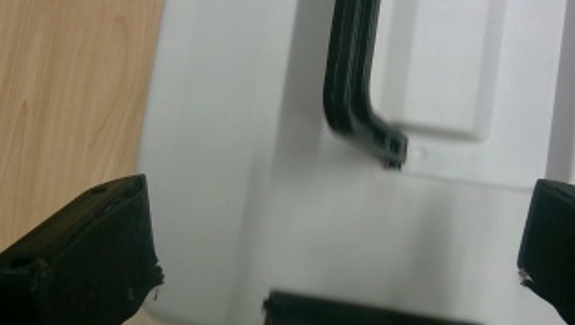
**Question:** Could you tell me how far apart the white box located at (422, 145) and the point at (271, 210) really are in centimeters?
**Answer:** The direct distance between the white box located at (422, 145) and the point at (271, 210) works out to 5.3 cm.

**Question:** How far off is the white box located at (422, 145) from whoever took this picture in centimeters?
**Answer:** From where the picture was taken, the white box located at (422, 145) is about 12.8 cm away.

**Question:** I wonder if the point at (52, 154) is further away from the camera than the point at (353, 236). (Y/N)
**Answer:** Y.

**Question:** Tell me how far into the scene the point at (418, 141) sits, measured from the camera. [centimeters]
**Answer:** Along the camera's viewing axis, the point at (418, 141) is 12.8 cm out.

